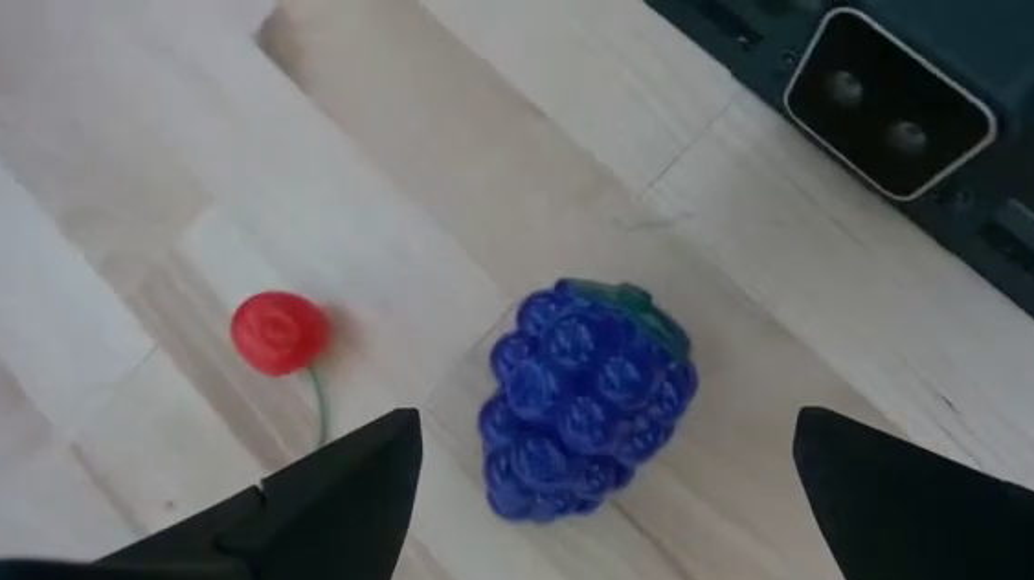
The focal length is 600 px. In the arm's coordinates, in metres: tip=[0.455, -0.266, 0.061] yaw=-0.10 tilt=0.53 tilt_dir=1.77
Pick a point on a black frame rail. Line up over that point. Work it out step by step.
Black frame rail: pixel (996, 204)
Where the gripper would land: (621, 437)
Error right in the picture ≈ 0.097 m
Error up in the picture ≈ 0.061 m
Picture right, in the arm's axes = (cos(yaw), sin(yaw)) = (cos(-0.10), sin(-0.10)) = (0.995, -0.100)
Picture up, in the arm's axes = (-sin(yaw), cos(yaw)) = (0.100, 0.995)
Move = error right × picture right + error up × picture up = 0.097 × (0.995, -0.100) + 0.061 × (0.100, 0.995) = (0.103, 0.051) m
Target = tip + move = (0.455, -0.266) + (0.103, 0.051) = (0.558, -0.215) m
Distance to move = √(0.103² + 0.051²) = 0.115 m
Lined up before the move (within 0.02 m)? 0.115 ≥ 0.02, so no
